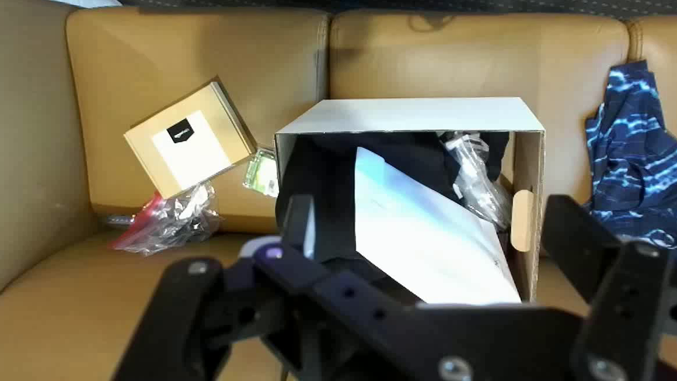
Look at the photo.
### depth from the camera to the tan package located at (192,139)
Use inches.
35.2 inches.

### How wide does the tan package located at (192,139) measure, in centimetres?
16.6 centimetres.

